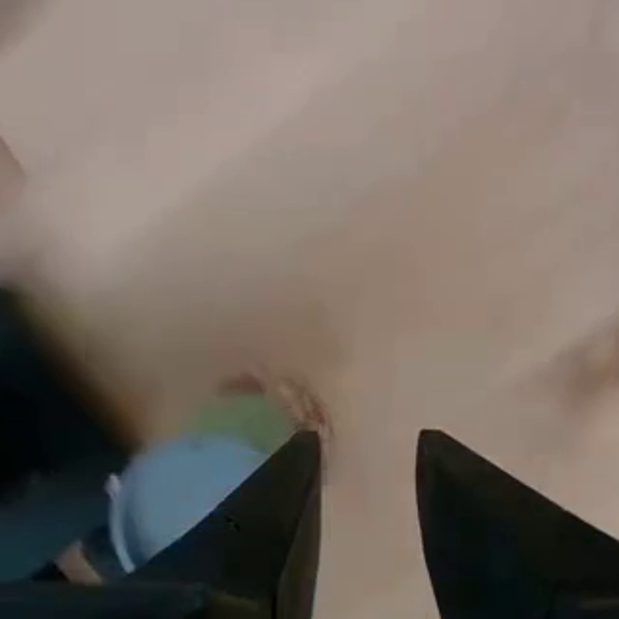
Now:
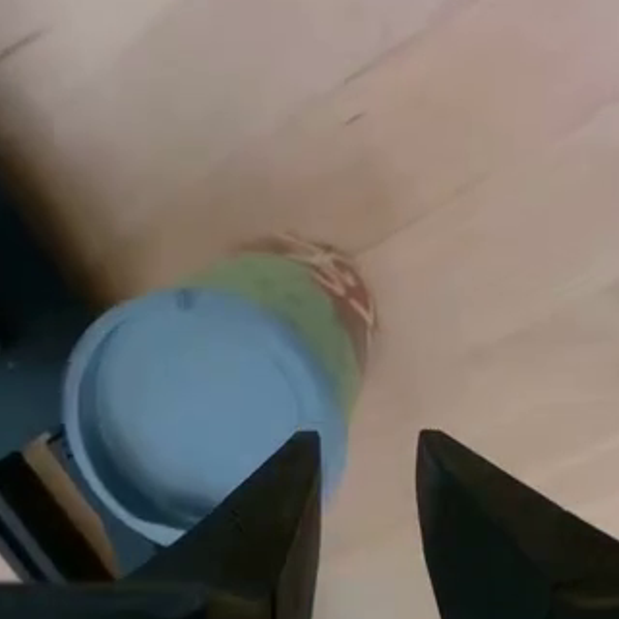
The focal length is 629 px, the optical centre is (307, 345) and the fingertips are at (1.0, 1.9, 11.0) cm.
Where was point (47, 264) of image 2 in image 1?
[80, 411]
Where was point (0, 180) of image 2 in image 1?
[40, 351]
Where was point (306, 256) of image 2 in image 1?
[275, 391]
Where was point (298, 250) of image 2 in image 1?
[269, 387]
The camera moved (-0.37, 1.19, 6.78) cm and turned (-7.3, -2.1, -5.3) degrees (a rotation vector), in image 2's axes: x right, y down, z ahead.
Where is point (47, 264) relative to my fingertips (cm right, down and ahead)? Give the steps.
In image 1: (80, 411)
Lens distortion: small
Corrected for the turn = (80, 411) rotated by (7.3, 2.1, 5.3) degrees = (105, 311)
Parallax in x = 105 - 47 = 58 px
Pixels from centre = 105 - 307 = -202 px
Depth = (focal length × move right - pixels from centre × move ahead) / parallax = (629 × (-0.37) - (-202) × 6.78) / 58 = (-232.73 - (-1369.56)) / 58 = 1136.83 / 58 = 19.6 cm
Right of the camera = (x - centre x) × depth / focal length = (47 - 307) × 19.6 / 629 = -8.1 cm
Down from the camera = (y - centre y) × depth / focal length = (264 - 345) × 19.6 / 629 = -2.5 cm
From the fingertips = (right, down, depth) - fingertips = (-8.1, -2.5, 19.6) - (1.0, 1.9, 11.0) = (-9.1, -4.4, 8.6) cm
Between the fingers? no
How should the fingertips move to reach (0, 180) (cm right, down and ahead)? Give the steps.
In image 1: (40, 351)
Lens distortion: small
Corrected for the turn = (40, 351) rotated by (7.3, 2.1, 5.3) degrees = (69, 248)
Parallax in x = 69 - 0 = 69 px
Pixels from centre = 69 - 307 = -238 px
Depth = (focal length × move right - pixels from centre × move ahead) / parallax = (629 × (-0.37) - (-238) × 6.78) / 69 = (-232.73 - (-1613.64)) / 69 = 1380.91 / 69 = 20.0 cm
Right of the camera = (x - centre x) × depth / focal length = (0 - 307) × 20.0 / 629 = -9.8 cm
Down from the camera = (y - centre y) × depth / focal length = (180 - 345) × 20.0 / 629 = -5.2 cm
From the fingertips = (right, down, depth) - fingertips = (-9.8, -5.2, 20.0) - (1.0, 1.9, 11.0) = (-10.8, -7.1, 9.0) cm
Between the fingers? no
